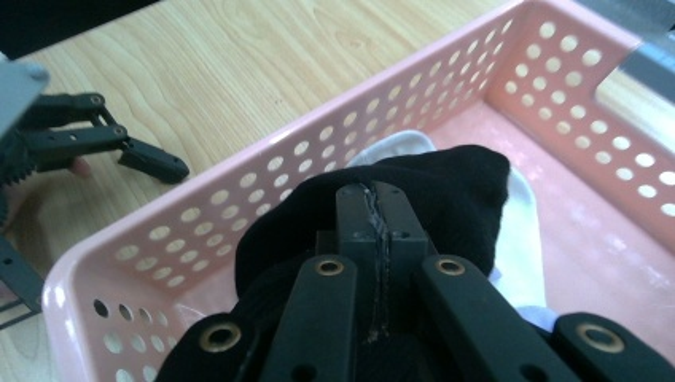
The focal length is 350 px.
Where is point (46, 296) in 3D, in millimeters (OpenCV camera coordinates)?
(-106, 39, 126)

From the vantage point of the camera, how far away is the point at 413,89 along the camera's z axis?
19.5cm

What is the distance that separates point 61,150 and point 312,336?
0.676ft

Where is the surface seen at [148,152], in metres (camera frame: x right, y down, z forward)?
(-0.119, -0.024, 0.218)

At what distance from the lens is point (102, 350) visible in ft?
0.412

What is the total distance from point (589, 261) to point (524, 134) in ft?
0.315

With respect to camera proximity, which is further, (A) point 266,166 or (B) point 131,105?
(B) point 131,105

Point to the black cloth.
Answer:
(454, 183)

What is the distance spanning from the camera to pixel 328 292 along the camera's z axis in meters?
0.063

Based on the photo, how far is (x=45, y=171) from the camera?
0.700ft

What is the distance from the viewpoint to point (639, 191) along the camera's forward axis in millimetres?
210

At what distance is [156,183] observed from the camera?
0.245m

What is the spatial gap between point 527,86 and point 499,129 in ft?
0.112

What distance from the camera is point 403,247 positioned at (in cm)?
7.6

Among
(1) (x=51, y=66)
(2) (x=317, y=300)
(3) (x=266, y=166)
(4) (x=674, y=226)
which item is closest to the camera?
(2) (x=317, y=300)

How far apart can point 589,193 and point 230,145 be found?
9.93 inches

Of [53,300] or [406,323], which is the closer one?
[406,323]

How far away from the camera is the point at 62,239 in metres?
0.227

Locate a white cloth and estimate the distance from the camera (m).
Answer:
[522,231], 0.211 m
